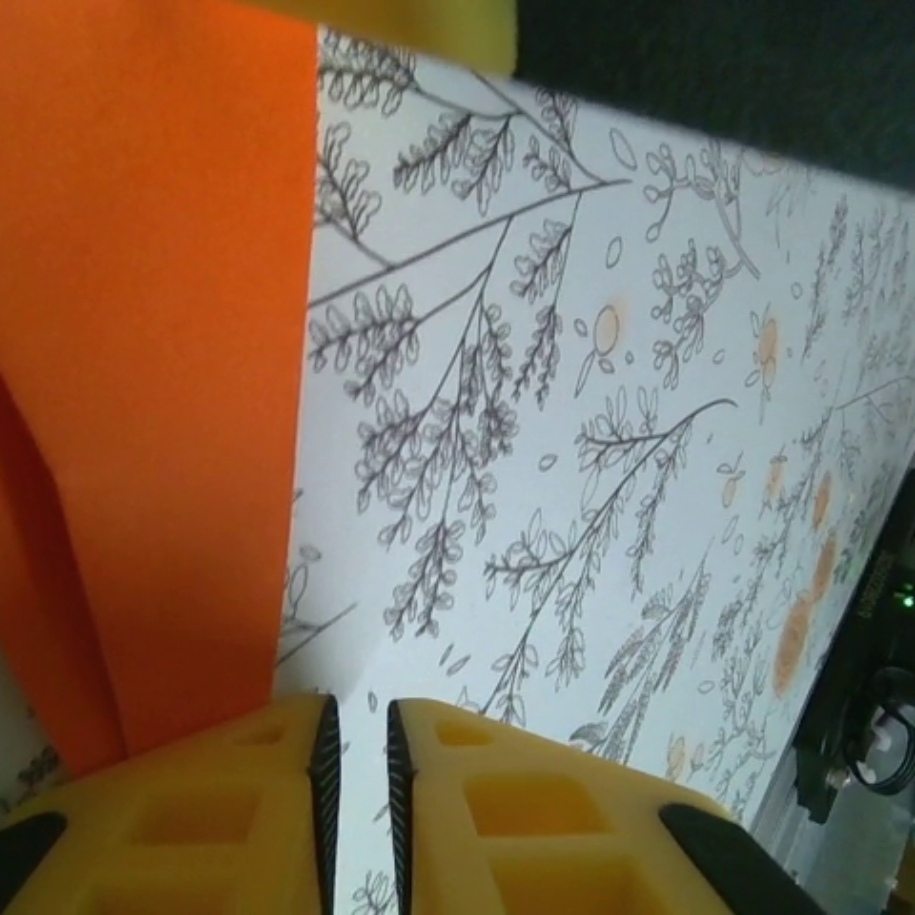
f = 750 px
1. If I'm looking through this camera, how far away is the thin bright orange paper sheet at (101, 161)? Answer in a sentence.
Relative to the camera, the thin bright orange paper sheet at (101, 161) sits at a depth of 2.4 inches.
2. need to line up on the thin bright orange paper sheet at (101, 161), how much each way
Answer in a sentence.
Relative to where the gripper currently aims, the thin bright orange paper sheet at (101, 161) lies 0.9 inches to the left and 2.6 inches up.
